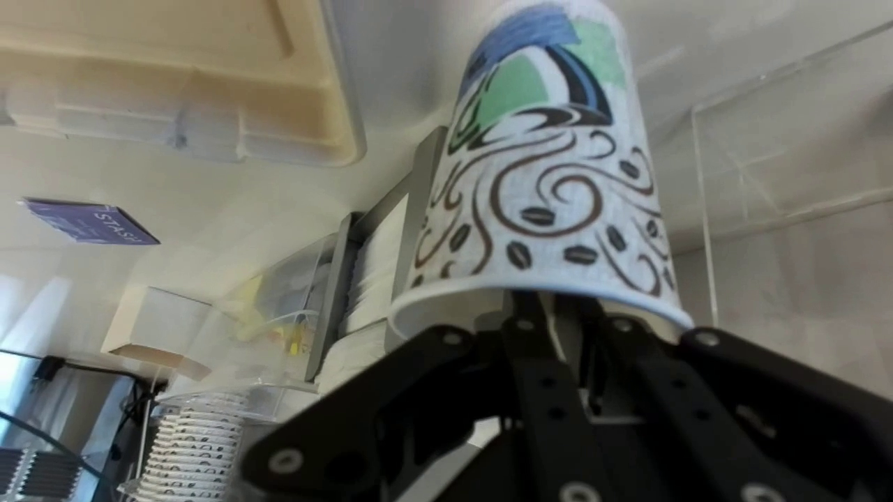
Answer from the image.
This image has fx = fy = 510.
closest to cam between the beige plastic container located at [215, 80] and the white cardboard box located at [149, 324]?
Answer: The beige plastic container
